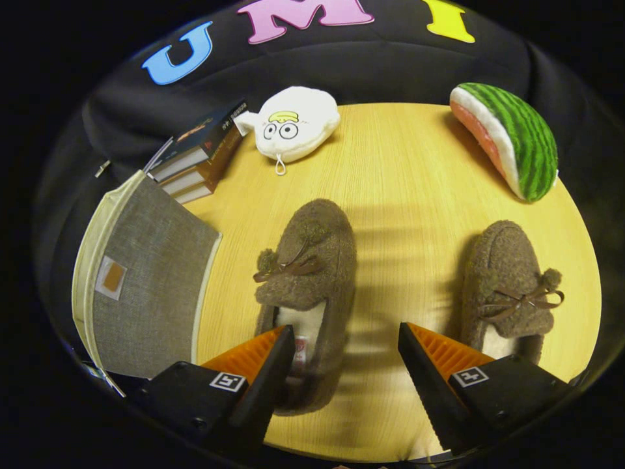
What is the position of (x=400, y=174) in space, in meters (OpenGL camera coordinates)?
(0.129, 0.105, -0.291)

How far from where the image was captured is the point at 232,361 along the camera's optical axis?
91 mm

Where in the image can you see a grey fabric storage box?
(146,286)

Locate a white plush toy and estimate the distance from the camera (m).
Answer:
[292,124], 0.309 m

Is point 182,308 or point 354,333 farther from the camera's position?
point 182,308

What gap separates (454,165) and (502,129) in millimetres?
119

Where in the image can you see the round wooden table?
(407, 196)

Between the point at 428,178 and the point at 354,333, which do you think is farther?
the point at 428,178

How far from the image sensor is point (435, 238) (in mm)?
220

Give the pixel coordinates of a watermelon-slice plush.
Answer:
(511, 140)

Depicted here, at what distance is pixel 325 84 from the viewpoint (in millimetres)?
495

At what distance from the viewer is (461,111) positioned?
0.252 m

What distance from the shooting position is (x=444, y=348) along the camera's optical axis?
0.086 metres

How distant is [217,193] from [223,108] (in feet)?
0.922

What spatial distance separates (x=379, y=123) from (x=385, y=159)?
0.165 meters

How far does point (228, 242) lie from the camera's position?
316mm

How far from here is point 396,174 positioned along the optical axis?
0.964 ft

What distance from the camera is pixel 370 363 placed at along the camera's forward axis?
0.555ft

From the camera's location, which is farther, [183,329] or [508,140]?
[183,329]

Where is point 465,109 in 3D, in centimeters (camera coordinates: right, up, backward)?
(24.6, 25.7, -23.2)

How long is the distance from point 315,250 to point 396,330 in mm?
122
